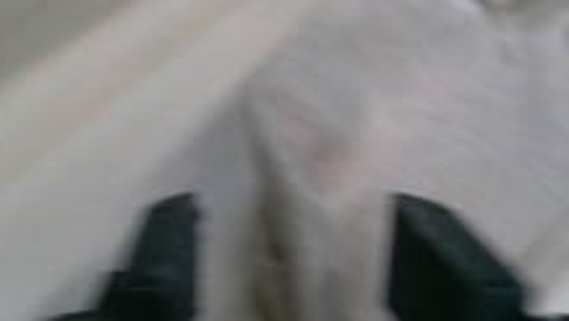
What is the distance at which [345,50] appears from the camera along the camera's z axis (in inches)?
6.90

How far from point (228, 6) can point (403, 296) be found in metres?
0.115

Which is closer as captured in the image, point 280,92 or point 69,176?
point 69,176

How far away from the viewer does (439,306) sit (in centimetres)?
7.9

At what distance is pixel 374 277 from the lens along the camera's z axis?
130mm

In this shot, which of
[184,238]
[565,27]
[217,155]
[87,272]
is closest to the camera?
[184,238]

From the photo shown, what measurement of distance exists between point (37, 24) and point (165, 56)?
0.038 metres

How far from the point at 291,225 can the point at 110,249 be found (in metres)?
0.044

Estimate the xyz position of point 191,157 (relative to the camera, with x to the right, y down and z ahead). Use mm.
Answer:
(-25, 0, 148)

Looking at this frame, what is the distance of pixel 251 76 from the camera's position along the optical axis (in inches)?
6.49

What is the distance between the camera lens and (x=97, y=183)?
14.0 cm

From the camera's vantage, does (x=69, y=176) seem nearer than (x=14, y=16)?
Yes

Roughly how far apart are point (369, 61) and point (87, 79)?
0.270 ft

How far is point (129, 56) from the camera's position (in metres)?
0.161

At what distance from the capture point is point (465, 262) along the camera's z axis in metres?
0.078

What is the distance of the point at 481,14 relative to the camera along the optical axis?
19.3 cm

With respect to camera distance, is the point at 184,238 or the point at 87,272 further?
the point at 87,272

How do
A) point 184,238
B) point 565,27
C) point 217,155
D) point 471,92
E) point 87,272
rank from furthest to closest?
point 565,27
point 471,92
point 217,155
point 87,272
point 184,238

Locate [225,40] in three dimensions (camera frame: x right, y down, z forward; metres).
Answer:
(-0.018, -0.035, 0.170)

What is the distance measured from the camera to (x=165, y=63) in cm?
16.2

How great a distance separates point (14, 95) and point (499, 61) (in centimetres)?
14.4

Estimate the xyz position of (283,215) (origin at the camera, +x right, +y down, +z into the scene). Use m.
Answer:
(-0.001, 0.014, 0.142)

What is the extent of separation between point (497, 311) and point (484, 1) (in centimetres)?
14.8
